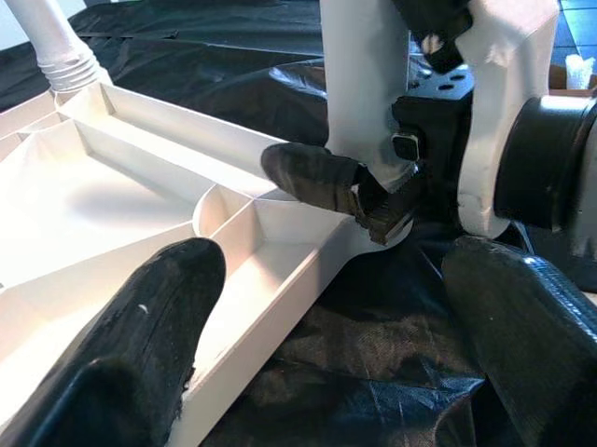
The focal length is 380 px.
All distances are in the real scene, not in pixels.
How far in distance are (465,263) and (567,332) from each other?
0.030 m

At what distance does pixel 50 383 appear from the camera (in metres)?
0.054

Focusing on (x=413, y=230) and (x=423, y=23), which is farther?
(x=413, y=230)

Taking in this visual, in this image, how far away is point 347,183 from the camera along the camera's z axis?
14.1cm

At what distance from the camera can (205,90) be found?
337 millimetres

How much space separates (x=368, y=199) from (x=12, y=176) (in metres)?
0.268

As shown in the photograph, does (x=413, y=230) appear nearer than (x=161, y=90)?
Yes

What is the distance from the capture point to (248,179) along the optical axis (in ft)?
0.788

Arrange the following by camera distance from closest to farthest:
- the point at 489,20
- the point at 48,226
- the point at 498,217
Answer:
the point at 489,20
the point at 498,217
the point at 48,226

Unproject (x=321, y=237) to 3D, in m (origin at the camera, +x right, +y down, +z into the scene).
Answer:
(0.010, 0.007, 0.187)

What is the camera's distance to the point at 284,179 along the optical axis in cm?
16.8

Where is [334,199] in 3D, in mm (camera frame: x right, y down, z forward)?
(13, -9, 150)

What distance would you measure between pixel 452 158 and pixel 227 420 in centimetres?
12.9

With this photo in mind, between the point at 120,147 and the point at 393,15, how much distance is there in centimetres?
19.6

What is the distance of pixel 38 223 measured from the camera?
0.767ft

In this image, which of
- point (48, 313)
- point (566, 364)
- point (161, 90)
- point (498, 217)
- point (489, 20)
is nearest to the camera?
point (566, 364)

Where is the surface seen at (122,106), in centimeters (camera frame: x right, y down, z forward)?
(-14.5, -9.5, 30.7)

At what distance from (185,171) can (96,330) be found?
0.535ft

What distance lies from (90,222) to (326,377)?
17.2 cm

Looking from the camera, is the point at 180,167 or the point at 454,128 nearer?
the point at 454,128

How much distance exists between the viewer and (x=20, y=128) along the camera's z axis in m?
0.315

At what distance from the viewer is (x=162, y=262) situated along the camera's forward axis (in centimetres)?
7.8

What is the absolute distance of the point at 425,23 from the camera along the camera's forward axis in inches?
4.33
